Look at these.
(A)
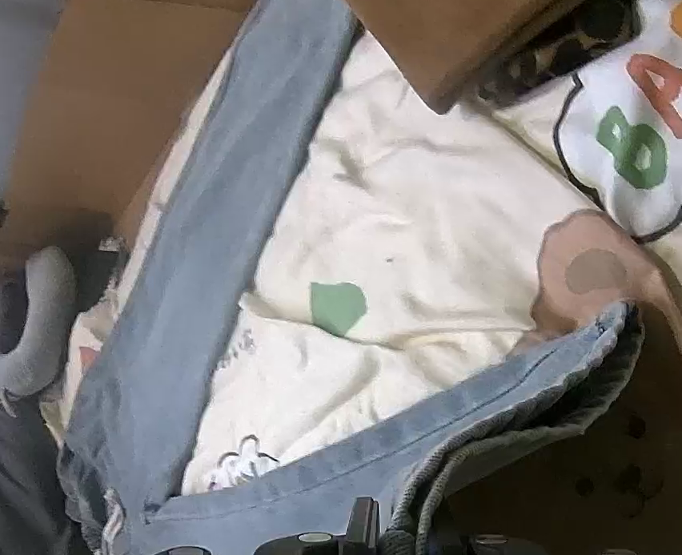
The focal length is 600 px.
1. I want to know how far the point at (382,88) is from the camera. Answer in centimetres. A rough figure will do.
42 centimetres
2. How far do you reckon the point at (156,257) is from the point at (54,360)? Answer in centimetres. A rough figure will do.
34 centimetres
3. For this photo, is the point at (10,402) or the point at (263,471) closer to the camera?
the point at (263,471)
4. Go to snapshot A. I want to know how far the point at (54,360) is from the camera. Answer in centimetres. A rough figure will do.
90 centimetres
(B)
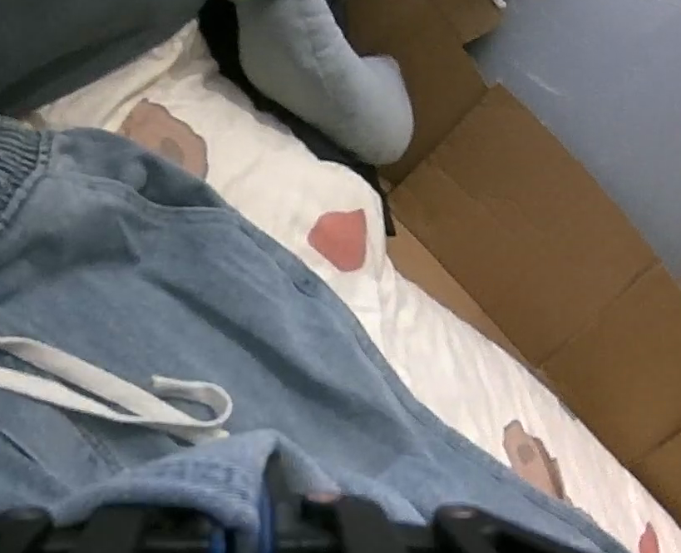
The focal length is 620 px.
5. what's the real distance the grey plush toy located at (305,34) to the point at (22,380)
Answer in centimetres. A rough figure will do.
33 centimetres
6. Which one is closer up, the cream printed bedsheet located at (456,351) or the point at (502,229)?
the cream printed bedsheet located at (456,351)
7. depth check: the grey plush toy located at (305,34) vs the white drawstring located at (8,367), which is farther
the grey plush toy
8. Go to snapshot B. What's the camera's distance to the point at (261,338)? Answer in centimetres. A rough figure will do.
34 centimetres
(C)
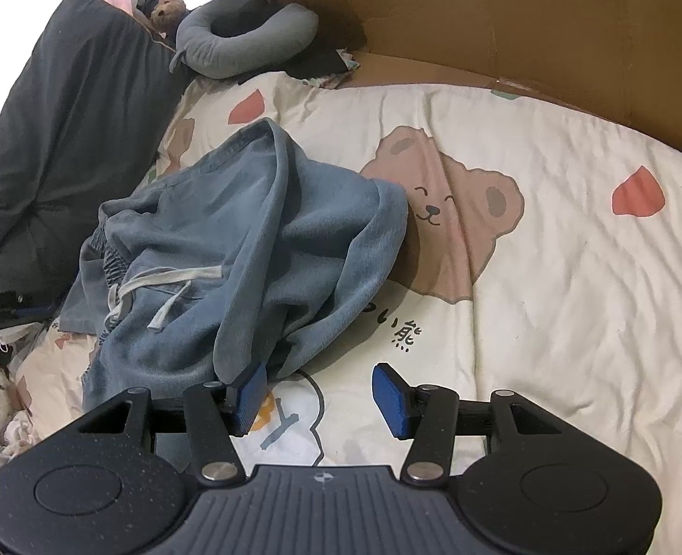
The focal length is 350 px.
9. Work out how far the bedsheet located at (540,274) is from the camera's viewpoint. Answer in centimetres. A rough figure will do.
25 centimetres
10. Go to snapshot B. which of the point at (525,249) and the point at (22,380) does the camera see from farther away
the point at (525,249)
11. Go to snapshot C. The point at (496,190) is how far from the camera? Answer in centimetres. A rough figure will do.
30 centimetres
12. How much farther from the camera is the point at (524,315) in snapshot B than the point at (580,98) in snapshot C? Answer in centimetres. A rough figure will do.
40 centimetres
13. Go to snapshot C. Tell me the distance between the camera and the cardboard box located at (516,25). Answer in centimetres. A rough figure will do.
31 centimetres
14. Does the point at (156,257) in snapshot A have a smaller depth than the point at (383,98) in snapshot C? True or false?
false
